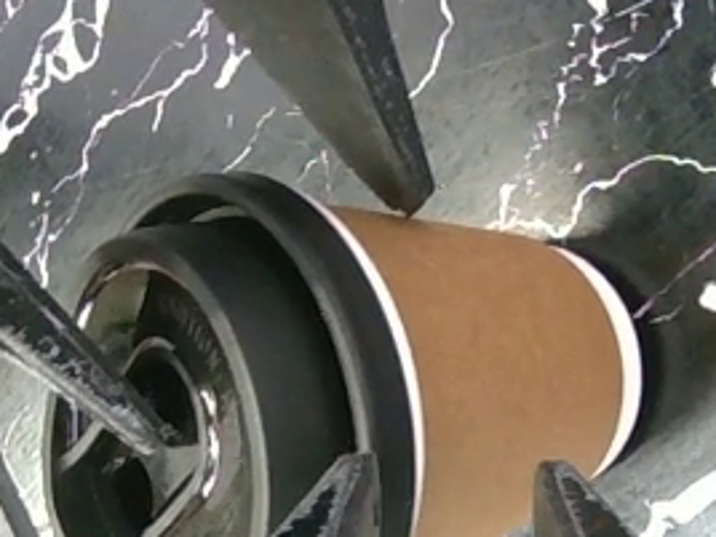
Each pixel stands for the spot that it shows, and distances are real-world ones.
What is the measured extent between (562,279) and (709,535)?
69 millimetres

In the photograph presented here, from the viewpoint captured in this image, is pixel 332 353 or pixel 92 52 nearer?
pixel 332 353

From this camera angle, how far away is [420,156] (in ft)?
0.638

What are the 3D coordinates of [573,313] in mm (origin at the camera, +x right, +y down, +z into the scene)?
(45, 10, 214)

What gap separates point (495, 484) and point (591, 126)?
102 millimetres

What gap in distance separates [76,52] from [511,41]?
0.586 feet

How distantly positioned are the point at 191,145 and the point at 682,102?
16.5cm

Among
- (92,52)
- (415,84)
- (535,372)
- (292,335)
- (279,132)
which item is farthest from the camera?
(92,52)

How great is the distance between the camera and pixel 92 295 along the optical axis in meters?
0.193

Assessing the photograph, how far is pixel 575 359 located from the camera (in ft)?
0.688

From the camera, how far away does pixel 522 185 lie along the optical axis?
10.31 inches

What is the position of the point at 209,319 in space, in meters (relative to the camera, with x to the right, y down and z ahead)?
(-0.023, 0.008, 0.167)

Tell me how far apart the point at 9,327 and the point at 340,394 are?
49 mm

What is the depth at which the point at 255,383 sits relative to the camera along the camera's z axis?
159 mm

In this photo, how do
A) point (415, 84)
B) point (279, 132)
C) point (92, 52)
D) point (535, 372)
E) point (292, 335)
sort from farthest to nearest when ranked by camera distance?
point (92, 52) → point (279, 132) → point (415, 84) → point (535, 372) → point (292, 335)

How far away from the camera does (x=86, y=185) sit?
376mm

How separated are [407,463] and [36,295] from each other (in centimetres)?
6.0

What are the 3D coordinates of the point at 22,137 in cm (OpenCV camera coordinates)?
(-12.1, -4.7, 40.0)

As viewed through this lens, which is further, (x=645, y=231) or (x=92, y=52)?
(x=92, y=52)

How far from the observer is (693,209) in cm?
23.2

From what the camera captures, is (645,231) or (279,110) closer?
(645,231)

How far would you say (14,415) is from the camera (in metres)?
0.406

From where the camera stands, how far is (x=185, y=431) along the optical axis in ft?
0.583
